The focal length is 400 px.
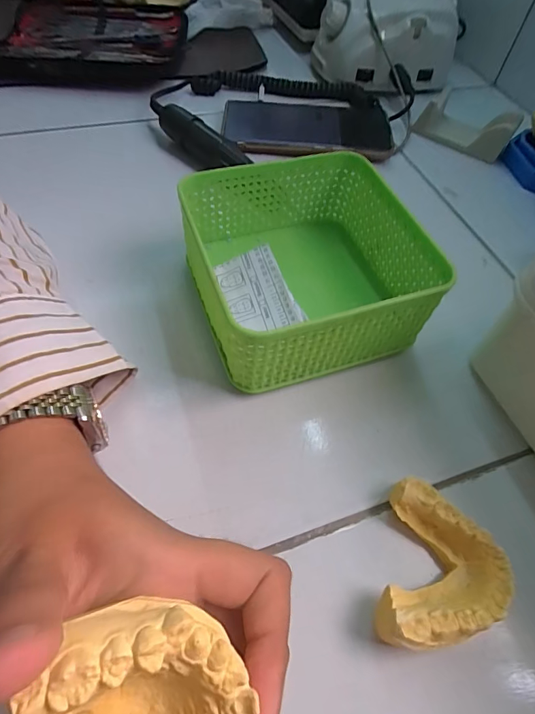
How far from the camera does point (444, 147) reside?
1.331ft

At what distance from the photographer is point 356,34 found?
1.340 feet

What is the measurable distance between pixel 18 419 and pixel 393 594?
0.172 metres

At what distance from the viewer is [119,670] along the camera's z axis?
0.097 m

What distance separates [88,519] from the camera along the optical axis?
130 millimetres

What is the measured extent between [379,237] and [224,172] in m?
0.111

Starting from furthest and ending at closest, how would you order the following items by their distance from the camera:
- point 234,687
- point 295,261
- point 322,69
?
1. point 322,69
2. point 295,261
3. point 234,687

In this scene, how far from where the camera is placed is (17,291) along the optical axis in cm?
19.5

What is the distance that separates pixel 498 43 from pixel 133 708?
659 mm

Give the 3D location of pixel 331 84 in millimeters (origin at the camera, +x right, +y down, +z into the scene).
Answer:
(70, -296, 439)

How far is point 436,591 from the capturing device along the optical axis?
185 millimetres

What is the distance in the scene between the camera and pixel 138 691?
0.114 metres

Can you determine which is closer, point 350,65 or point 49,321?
point 49,321

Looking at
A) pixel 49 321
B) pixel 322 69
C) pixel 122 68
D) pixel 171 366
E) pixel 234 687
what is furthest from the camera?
pixel 322 69

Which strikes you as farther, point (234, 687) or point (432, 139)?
point (432, 139)

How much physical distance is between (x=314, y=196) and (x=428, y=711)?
0.297 metres

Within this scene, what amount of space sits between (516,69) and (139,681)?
649 millimetres

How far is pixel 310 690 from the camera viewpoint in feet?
0.562

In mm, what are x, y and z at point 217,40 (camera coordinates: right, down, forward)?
(-61, -384, 489)

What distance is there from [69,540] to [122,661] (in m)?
0.041

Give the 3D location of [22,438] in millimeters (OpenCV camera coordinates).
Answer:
(-94, 31, 155)

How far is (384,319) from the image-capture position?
0.709ft

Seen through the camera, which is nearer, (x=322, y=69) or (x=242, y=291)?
(x=242, y=291)
